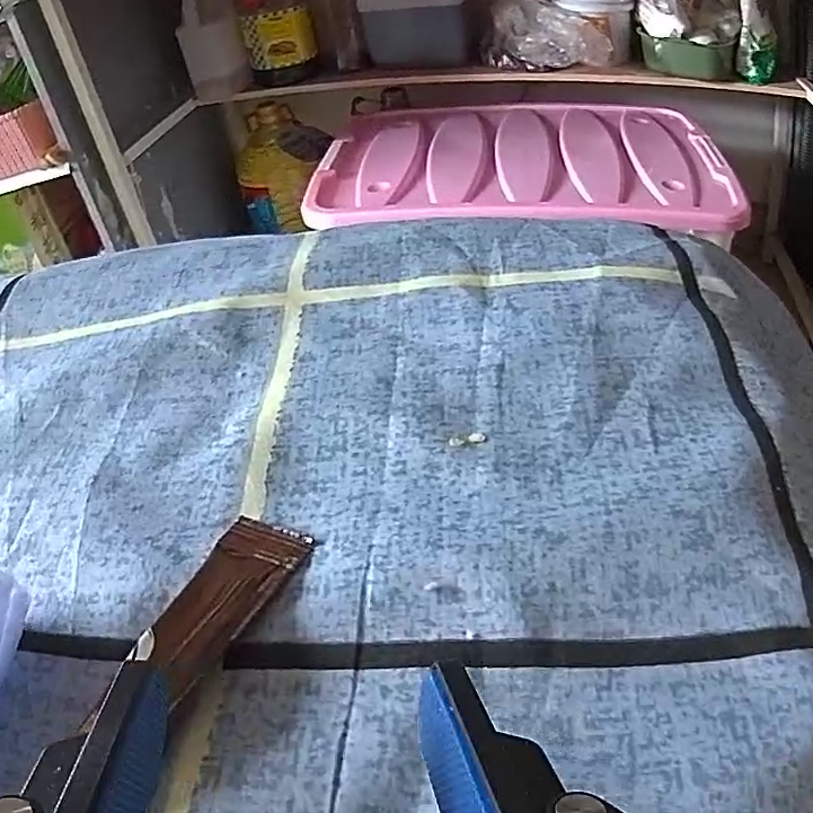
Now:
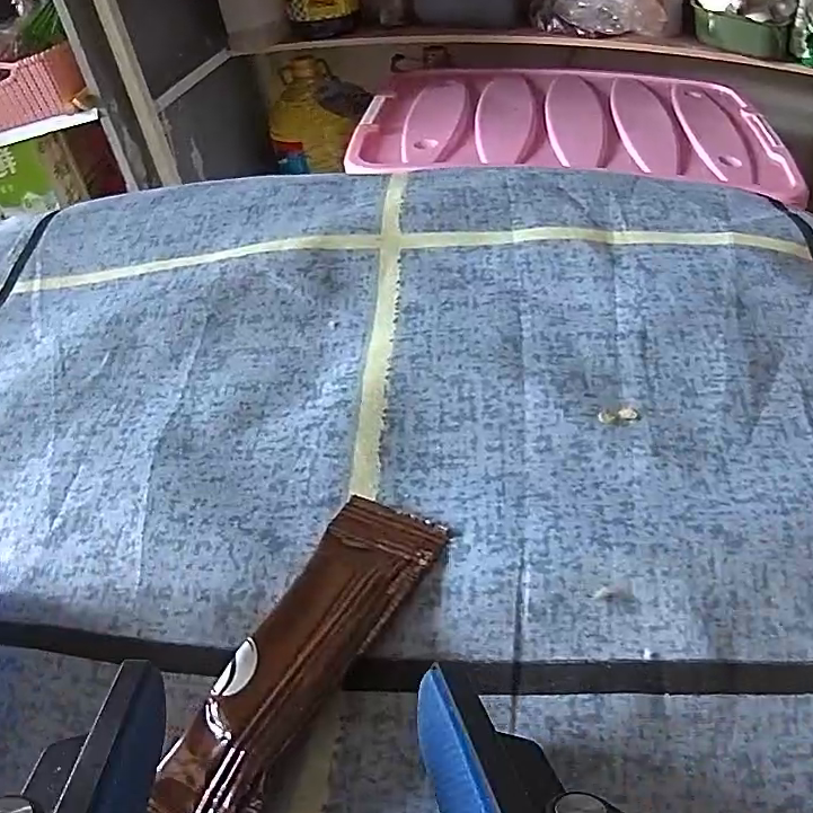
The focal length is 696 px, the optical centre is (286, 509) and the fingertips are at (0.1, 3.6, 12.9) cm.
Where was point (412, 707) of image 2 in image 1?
[275, 683]
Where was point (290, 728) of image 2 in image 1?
[177, 698]
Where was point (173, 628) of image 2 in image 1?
[98, 626]
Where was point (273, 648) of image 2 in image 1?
[166, 637]
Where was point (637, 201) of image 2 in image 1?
[518, 244]
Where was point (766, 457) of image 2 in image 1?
[602, 466]
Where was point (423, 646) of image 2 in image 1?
[286, 632]
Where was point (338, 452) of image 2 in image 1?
[233, 482]
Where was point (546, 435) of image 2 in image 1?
[402, 460]
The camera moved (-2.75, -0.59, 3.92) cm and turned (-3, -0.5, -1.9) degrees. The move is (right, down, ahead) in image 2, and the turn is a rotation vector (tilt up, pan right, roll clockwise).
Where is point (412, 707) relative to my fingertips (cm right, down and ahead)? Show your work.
In image 1: (275, 683)
Lens distortion: small
Corrected for the turn = (275, 683) rotated by (3, 0.5, 1.9) degrees = (276, 644)
Parallax in x = 276 - 412 = -136 px
Pixels from centre = 276 - 286 = -10 px
Depth = (focal length · move right - pixels from centre · move ahead) / parallax = (696 · (-2.75) - (-10) · 3.92) / (-136) = (-1914 - (-39.2)) / (-136) = -1874.8 / (-136) = 13.8 cm
Right of the camera ≈ 2.6 cm
Down from the camera ≈ 4.1 cm
Offset = (right, down, depth) - fingertips = (2.6, 4.1, 13.8) - (0.1, 3.6, 12.9) = (2.5, 0.5, 0.9) cm
Is that point where the fingertips would close? maybe
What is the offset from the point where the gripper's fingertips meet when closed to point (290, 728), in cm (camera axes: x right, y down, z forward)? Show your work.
In image 1: (177, 698)
Lens distortion: small
Corrected for the turn = (177, 698) rotated by (3, 0.5, 1.9) degrees = (179, 656)
Parallax in x = 179 - 290 = -111 px
Pixels from centre = 179 - 286 = -107 px
Depth = (focal length · move right - pixels from centre · move ahead) / parallax = (696 · (-2.75) - (-107) · 3.92) / (-111) = (-1914 - (-419.44)) / (-111) = -1494.56 / (-111) = 13.5 cm
Right of the camera ≈ 0.1 cm
Down from the camera ≈ 4.4 cm
Offset = (right, down, depth) - fingertips = (0.1, 4.4, 13.5) - (0.1, 3.6, 12.9) = (0.0, 0.8, 0.6) cm
Is that point where the fingertips would close? yes
